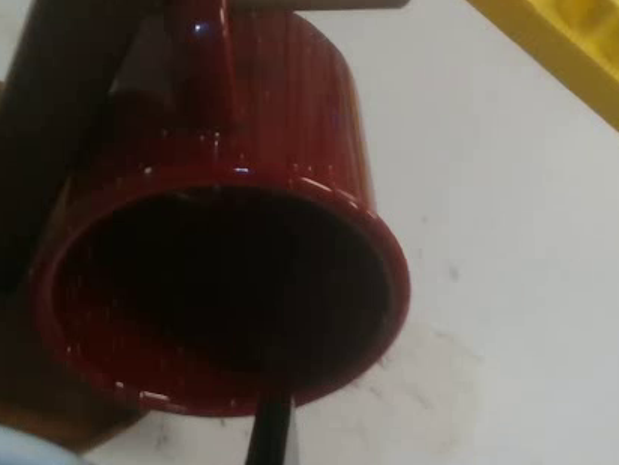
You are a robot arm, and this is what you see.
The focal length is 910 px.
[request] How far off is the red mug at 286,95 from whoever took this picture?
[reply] The camera is 235 mm from the red mug at 286,95.
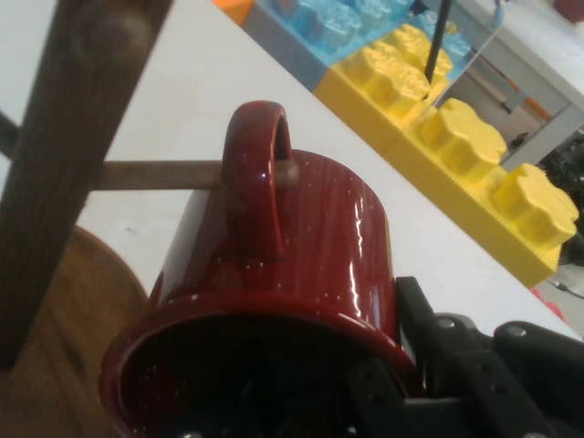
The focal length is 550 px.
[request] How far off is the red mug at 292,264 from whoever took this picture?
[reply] The camera is 142 mm from the red mug at 292,264.
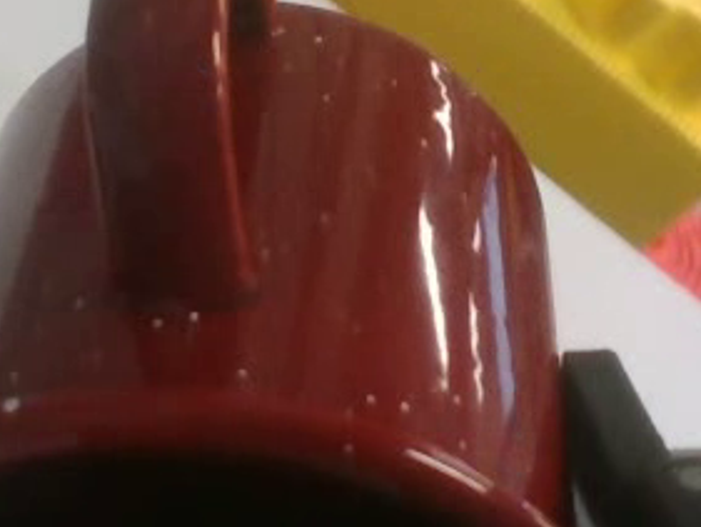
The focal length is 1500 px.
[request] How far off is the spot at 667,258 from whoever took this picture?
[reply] The camera is 1006 mm from the spot at 667,258.
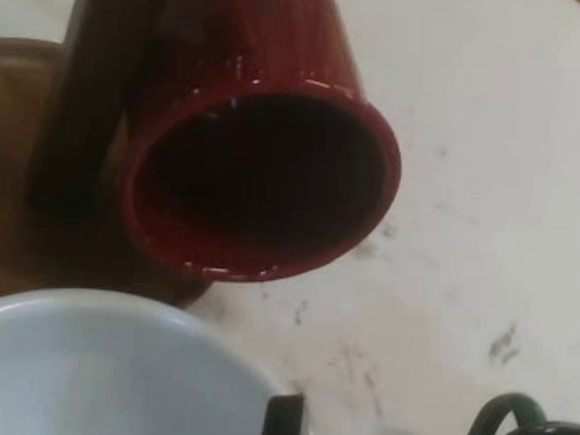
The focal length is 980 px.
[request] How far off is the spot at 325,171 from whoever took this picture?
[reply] The camera is 377 mm from the spot at 325,171.
